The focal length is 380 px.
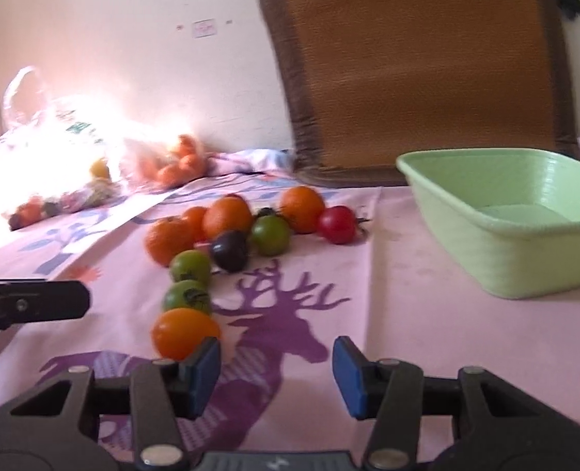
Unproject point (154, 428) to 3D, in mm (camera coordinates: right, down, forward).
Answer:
(-25, 35, 61)

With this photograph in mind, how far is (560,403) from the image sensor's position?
0.125 m

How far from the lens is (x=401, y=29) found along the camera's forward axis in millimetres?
407

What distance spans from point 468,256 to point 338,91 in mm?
321

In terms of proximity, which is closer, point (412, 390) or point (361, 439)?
point (412, 390)

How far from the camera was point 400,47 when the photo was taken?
41.7 centimetres

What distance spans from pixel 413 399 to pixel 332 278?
0.537 feet

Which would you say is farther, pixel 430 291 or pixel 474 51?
pixel 474 51

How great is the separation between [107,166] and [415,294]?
1.332 feet

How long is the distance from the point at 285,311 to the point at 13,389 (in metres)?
0.168

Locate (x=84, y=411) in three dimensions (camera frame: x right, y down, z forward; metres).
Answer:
(-0.042, 0.036, 0.066)

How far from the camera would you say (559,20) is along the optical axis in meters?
0.337

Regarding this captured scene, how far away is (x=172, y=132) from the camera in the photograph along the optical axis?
562 millimetres

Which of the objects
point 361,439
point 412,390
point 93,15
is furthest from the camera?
point 93,15

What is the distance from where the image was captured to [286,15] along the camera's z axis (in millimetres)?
438

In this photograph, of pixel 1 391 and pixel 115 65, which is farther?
pixel 115 65

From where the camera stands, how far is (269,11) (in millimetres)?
440

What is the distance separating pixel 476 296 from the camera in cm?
20.4

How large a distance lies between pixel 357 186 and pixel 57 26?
1.915 ft

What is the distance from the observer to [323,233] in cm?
28.3

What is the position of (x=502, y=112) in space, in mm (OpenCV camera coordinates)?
(264, -154, 410)

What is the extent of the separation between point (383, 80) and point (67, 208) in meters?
0.432

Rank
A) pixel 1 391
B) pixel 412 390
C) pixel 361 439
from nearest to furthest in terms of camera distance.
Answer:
pixel 412 390
pixel 361 439
pixel 1 391
